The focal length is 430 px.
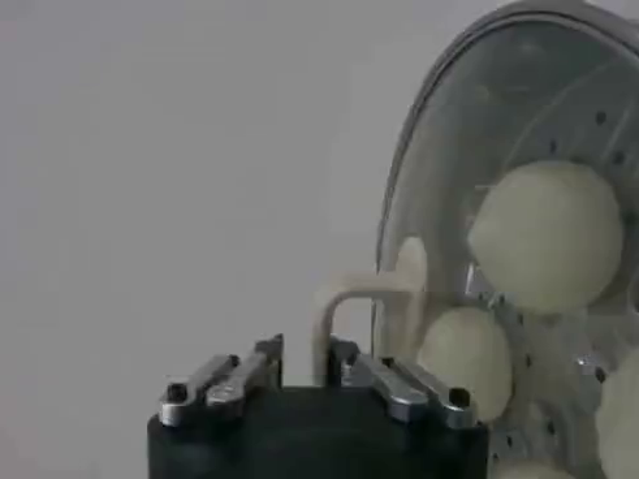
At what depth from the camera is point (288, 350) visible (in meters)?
0.521

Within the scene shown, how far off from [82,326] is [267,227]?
25.2 cm

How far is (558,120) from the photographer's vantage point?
22.3 cm

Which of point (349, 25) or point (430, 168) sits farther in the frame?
point (349, 25)

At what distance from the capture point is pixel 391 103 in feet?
1.616

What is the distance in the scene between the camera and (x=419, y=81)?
1.619 ft

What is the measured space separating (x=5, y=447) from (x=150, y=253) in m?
0.311

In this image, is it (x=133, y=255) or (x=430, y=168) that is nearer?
(x=430, y=168)

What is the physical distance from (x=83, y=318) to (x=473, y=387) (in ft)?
1.433

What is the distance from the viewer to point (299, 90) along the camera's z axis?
481 millimetres

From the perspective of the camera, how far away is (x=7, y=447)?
0.503 metres

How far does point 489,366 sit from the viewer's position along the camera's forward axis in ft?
0.855

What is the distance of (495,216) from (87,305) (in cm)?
46.5

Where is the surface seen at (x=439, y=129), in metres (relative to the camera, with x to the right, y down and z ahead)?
(0.067, -0.062, 0.248)

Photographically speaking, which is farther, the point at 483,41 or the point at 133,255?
the point at 133,255

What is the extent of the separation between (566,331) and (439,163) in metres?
0.115

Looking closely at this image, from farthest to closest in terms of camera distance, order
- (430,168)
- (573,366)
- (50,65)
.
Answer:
(50,65) → (430,168) → (573,366)

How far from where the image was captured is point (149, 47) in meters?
0.459

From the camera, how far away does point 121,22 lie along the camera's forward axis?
45.4cm

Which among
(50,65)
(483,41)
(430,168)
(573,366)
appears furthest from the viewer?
(50,65)

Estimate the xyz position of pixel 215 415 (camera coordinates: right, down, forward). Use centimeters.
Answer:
(-2.9, 4.9, 11.7)

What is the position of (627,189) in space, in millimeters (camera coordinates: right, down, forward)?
(131, -21, 194)

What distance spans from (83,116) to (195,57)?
14.3 cm
